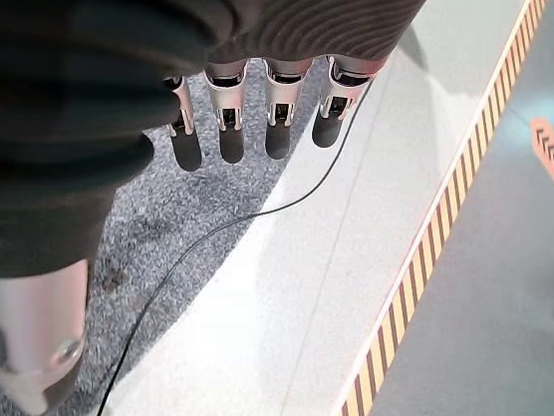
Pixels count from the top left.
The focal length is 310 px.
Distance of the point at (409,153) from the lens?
around 88.3cm

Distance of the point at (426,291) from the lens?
around 84.9cm

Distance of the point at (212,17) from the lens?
around 6.7cm

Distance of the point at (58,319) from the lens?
around 5.9cm

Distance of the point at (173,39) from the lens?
around 6.2cm

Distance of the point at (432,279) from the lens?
around 86.5cm

